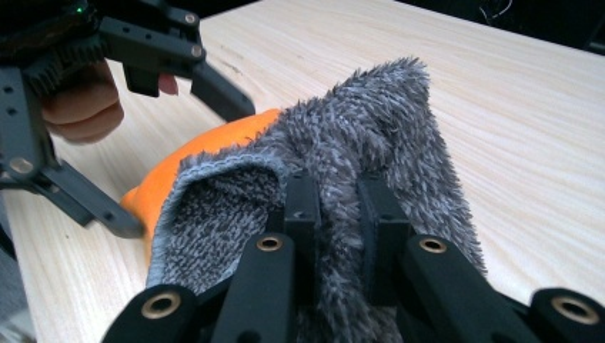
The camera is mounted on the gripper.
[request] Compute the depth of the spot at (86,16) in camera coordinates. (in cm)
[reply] Approx. 14.2cm.
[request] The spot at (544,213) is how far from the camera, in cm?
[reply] Approx. 22.5cm.
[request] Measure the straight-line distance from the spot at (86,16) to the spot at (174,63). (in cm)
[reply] Approx. 4.1cm.
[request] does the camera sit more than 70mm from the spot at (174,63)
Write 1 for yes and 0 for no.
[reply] 1
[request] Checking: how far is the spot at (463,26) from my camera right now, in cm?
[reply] Approx. 45.7cm.
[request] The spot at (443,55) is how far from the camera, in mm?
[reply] Approx. 399mm.
